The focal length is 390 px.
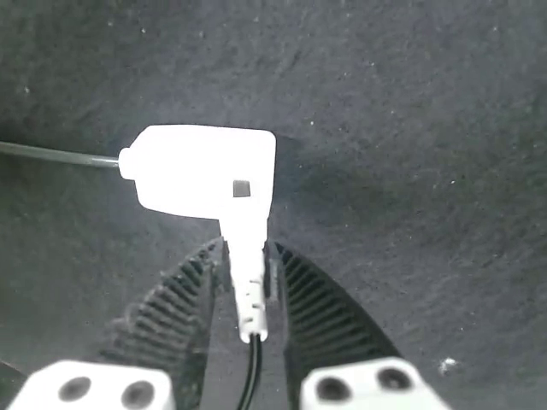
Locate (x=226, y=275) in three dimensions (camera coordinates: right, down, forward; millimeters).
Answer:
(-13, 25, 125)

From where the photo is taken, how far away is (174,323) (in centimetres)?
9.3

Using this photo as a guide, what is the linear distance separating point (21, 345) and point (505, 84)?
278mm

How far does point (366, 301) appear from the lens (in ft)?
0.61

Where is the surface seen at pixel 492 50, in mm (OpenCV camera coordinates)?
(70, -46, 122)

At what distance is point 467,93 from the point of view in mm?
129

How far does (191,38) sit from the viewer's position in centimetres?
12.7

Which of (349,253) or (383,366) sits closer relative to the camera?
(383,366)

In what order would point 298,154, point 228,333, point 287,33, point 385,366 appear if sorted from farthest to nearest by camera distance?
point 228,333, point 298,154, point 287,33, point 385,366

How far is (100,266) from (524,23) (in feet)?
0.64

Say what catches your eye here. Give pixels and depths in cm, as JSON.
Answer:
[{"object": "white plug", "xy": [206, 175], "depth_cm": 12.9}]

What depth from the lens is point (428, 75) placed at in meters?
0.13

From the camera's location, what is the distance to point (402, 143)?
14.1cm

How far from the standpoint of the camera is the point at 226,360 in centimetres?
22.1

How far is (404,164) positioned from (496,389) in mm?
157

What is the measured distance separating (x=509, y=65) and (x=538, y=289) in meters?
0.11

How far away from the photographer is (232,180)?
127 mm

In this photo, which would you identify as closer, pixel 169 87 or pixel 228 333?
pixel 169 87
